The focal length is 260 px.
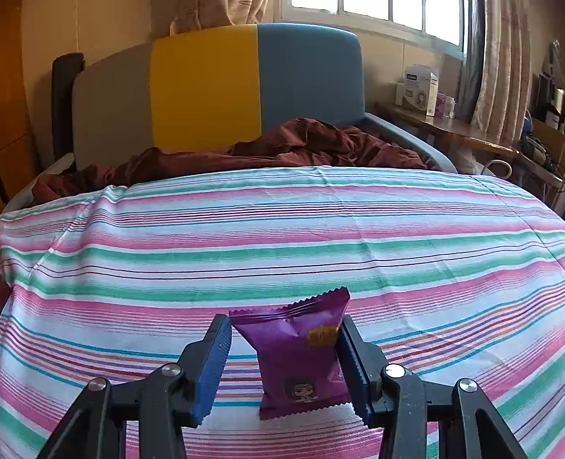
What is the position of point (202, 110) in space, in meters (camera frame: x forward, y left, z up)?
(0.766, 0.260, 0.398)

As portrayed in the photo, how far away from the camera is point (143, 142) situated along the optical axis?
779 mm

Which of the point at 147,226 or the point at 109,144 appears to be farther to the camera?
the point at 109,144

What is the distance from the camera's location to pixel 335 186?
32.8 centimetres

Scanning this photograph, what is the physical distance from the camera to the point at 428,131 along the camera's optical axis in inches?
29.77

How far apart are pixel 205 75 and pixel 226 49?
119mm

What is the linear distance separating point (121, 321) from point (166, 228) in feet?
0.385

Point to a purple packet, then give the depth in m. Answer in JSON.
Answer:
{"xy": [299, 362], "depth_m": 0.100}

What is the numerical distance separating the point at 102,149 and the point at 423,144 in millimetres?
1056

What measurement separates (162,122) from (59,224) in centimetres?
61.8

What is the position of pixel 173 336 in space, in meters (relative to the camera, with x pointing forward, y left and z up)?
(0.147, 0.072, -0.068)

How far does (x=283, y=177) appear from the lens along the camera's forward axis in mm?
347

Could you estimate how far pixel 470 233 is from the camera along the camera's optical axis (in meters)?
0.252

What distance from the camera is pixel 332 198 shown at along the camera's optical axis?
0.302 metres

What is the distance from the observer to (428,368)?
4.99 inches

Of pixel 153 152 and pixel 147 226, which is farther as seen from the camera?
pixel 153 152

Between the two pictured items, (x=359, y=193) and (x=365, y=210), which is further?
(x=359, y=193)

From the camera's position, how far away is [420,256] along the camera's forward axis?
221 mm
